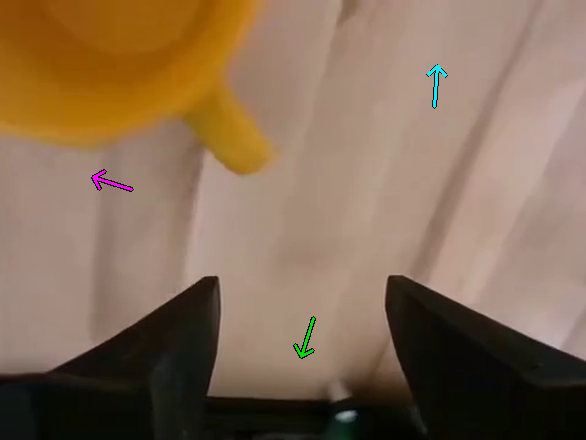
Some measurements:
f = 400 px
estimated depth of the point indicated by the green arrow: 24 cm
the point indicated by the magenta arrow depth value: 17 cm
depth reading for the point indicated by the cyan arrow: 18 cm
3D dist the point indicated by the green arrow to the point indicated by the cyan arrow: 18 cm
